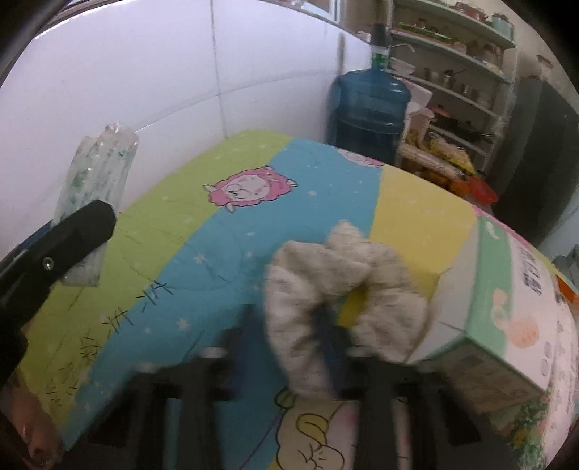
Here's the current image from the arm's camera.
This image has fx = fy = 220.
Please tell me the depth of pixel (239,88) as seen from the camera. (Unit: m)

I'd estimate 0.293 m.

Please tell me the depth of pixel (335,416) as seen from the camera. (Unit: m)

I'd estimate 0.090 m.

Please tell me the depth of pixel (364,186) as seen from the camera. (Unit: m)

I'd estimate 0.213 m.

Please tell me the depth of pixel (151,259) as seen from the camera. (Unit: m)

I'd estimate 0.157 m.

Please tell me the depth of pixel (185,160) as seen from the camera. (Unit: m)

I'd estimate 0.275 m.

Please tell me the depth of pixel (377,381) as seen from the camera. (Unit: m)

I'd estimate 0.064 m.

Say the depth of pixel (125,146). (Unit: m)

About 0.071 m from the camera.

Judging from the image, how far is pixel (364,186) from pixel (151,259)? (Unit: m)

Close to 0.212 m.

